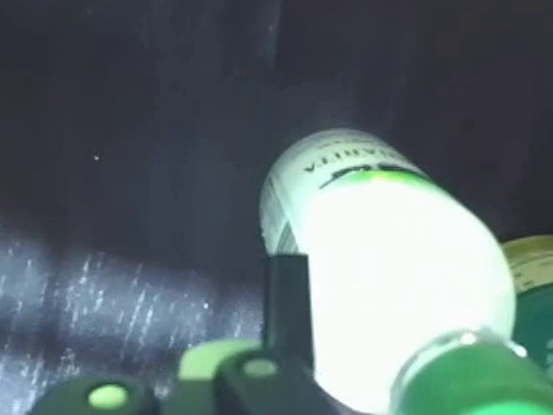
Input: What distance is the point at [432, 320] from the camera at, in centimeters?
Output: It's about 17.6 centimeters away.
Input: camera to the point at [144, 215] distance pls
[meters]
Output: Depth: 0.293 meters.
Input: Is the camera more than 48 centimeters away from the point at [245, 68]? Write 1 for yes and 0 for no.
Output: 0
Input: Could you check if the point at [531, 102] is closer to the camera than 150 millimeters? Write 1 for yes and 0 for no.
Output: 0
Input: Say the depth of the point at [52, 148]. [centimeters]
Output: I'd say 28.6 centimeters.
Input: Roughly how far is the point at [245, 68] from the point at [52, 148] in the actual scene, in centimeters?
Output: Just about 6.1 centimeters.
